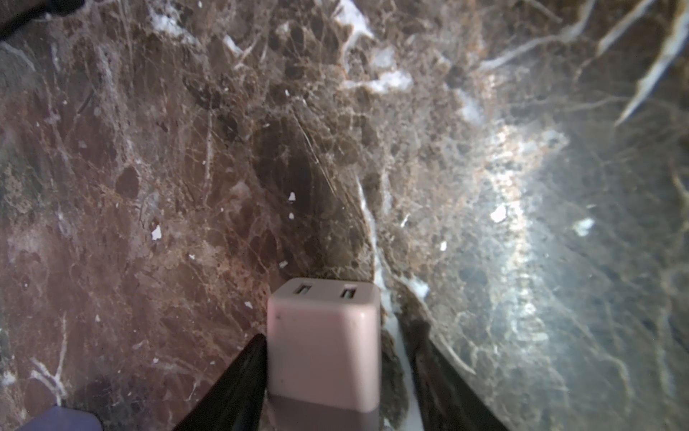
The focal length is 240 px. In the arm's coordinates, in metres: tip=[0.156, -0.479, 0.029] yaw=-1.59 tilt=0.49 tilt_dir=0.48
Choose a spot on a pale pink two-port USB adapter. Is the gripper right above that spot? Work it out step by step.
Pale pink two-port USB adapter: at (323, 335)
Where the gripper would land: (338, 345)
Error right in the image ~ -0.001 m
Error up in the image ~ 0.012 m
Image right, in the arm's axes = (cos(yaw), sin(yaw)) = (cos(-1.59), sin(-1.59)) = (-0.019, -1.000)
Image up, in the arm's axes = (-sin(yaw), cos(yaw)) = (1.000, -0.019)
Move = error right * image right + error up * image up = -0.001 * (-0.019, -1.000) + 0.012 * (1.000, -0.019) = (0.012, 0.001) m
Goal = tip + move = (0.156, -0.479) + (0.012, 0.001) = (0.168, -0.478) m
Length of the move = sqrt(0.012**2 + 0.001**2) = 0.012 m
Lined up (within 0.02 m)? 0.012 < 0.02, so yes
